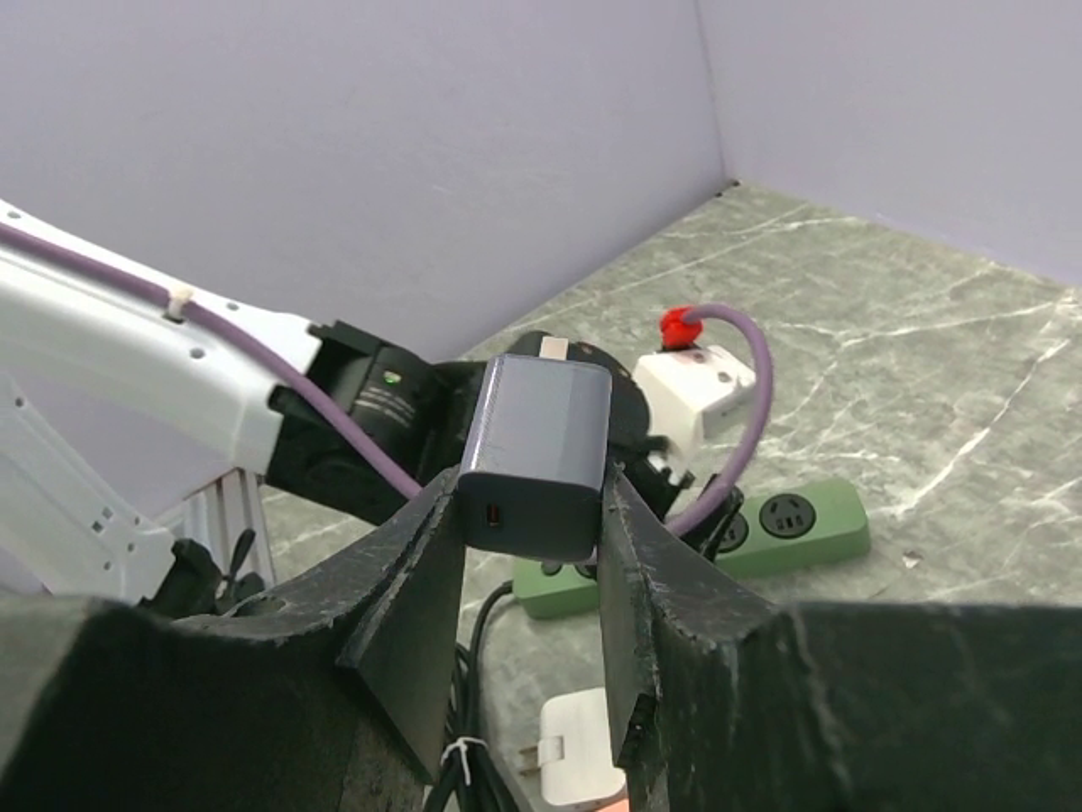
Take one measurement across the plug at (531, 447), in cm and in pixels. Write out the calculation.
Actual size ≈ 2.8 cm
Opposite edges: (468, 441), (606, 455)
Apparent size = √((606 - 468)² + (455 - 441)²) = 139 px
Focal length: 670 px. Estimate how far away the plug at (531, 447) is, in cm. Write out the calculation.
Distance from the camera = focal length × actual size / apparent size = 670 × 2.8 / 139 = 13.5 cm
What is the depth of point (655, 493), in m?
0.352
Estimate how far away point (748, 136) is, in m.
0.819
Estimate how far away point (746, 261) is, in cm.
72.9
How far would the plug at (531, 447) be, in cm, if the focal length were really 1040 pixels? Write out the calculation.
Distance from the camera = focal length × actual size / apparent size = 1040 × 2.8 / 139 = 20.9 cm
